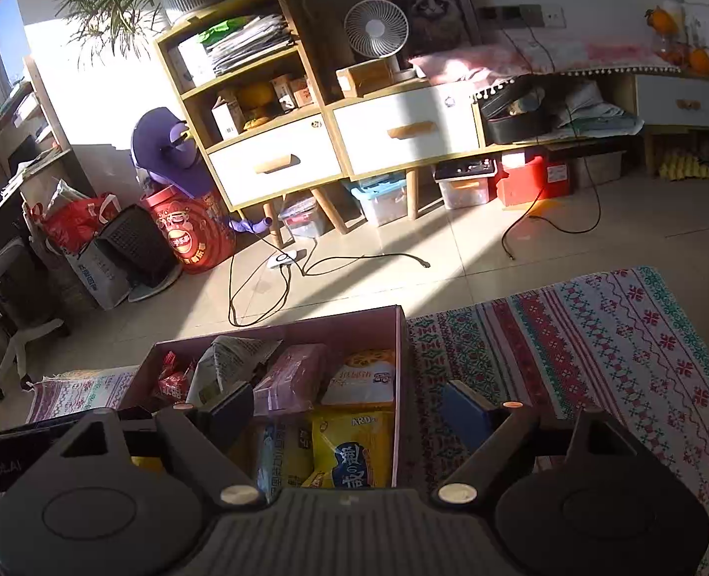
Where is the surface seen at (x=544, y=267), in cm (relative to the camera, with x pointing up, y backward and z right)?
(4.9, -76.3, 43.2)

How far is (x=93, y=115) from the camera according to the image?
1.102 meters

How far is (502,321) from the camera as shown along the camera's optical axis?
279mm

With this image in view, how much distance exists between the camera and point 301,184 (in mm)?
1022

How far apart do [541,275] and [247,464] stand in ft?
2.421

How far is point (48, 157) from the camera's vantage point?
3.584 feet

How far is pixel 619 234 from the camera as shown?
76.5 cm

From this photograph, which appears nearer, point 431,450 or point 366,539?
point 366,539

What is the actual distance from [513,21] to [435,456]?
1.209 metres

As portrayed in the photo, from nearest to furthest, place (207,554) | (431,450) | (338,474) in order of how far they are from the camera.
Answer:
(207,554)
(338,474)
(431,450)

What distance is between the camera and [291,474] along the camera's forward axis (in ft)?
0.655

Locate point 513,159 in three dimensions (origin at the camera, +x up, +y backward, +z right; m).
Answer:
(0.368, -0.936, 0.450)

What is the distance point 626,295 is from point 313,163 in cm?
87.5

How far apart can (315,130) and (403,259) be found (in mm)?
412

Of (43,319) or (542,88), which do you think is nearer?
(542,88)

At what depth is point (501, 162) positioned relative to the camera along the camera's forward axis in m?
0.948

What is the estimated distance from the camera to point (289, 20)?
28.55 inches

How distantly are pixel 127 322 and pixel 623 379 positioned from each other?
1395mm

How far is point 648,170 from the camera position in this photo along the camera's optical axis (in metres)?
0.896

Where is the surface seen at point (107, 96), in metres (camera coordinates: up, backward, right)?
(0.762, -1.057, -0.956)

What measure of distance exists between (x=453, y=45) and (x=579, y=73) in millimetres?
399

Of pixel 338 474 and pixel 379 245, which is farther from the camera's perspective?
pixel 379 245

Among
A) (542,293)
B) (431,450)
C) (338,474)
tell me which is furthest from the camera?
(542,293)
